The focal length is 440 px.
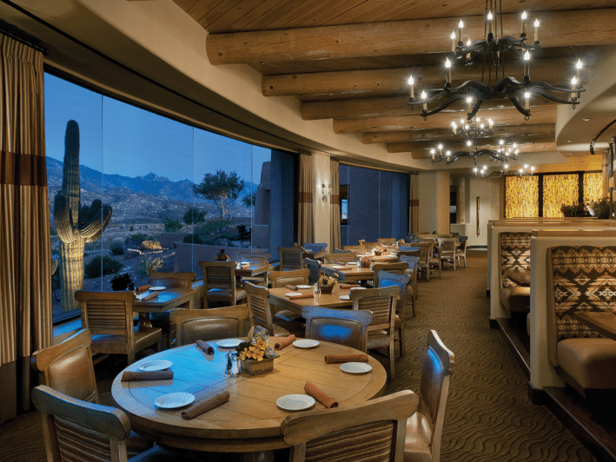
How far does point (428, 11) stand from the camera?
4.72m

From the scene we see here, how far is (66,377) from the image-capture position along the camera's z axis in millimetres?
2341

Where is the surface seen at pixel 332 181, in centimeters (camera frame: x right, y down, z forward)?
(66, -129, 1135)

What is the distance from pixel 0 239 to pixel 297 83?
4.52 metres

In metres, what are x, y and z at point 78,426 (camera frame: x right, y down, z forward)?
(-0.78, 0.67, 1.60)

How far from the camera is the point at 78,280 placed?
5333mm

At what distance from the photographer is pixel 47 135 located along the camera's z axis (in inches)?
188

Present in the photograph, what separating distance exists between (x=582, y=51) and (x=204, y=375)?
255 inches

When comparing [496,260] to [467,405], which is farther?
[496,260]

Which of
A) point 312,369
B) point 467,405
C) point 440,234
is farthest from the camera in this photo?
point 440,234

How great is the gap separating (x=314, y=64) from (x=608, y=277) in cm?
487

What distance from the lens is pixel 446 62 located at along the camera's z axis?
149 inches

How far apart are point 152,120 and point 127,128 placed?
621 mm

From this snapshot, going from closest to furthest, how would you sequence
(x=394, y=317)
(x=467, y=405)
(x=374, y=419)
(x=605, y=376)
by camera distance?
(x=374, y=419) < (x=605, y=376) < (x=467, y=405) < (x=394, y=317)

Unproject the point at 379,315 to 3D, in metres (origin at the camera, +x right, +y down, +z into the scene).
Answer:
(0.68, 0.79, 4.08)

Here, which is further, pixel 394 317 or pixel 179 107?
pixel 179 107

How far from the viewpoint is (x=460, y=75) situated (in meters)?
6.46

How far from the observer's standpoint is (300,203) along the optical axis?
10.0m

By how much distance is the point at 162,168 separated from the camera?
7101 mm

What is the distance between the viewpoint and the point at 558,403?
126 inches

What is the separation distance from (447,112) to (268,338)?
25.0ft

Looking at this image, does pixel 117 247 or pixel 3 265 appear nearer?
pixel 3 265

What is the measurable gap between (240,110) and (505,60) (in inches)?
161
